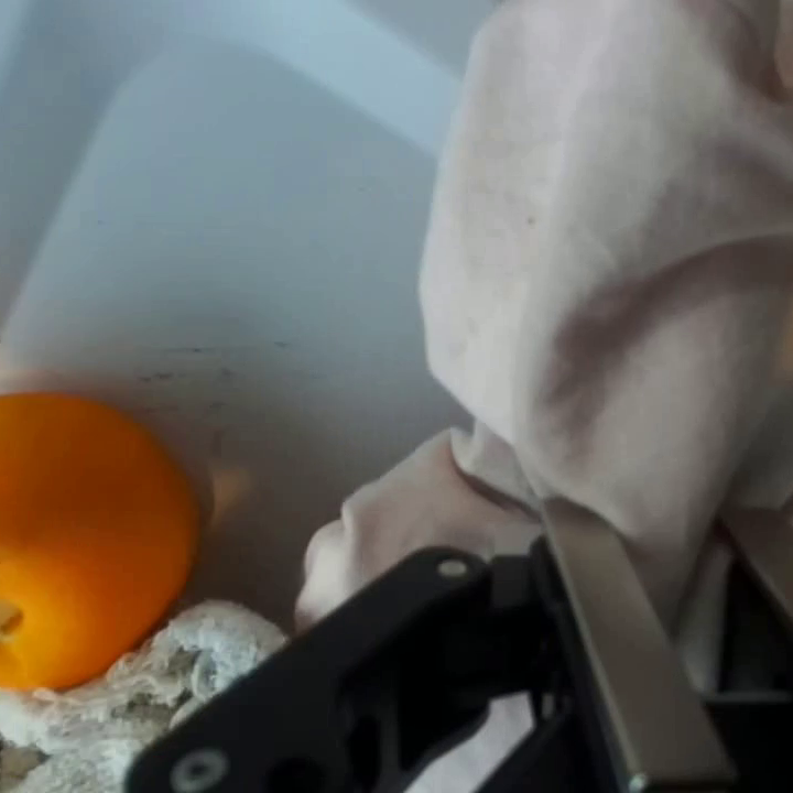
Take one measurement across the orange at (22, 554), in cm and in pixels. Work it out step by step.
Actual size ≈ 7.0 cm
Edge pixels: (5, 686), (44, 393)
Size in the image = sqrt((44 - 5)^2 + (686 - 393)^2) = 296 px
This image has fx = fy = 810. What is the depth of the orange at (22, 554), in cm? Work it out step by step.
Distance = focal length * actual size / size in the image = 810 * 7.0 / 296 = 19.2 cm
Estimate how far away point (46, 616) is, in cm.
18.4
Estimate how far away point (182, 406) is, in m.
0.220
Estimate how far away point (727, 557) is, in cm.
12.5
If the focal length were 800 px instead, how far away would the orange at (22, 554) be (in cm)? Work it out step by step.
Distance = focal length * actual size / size in the image = 800 * 7.0 / 296 = 18.9 cm
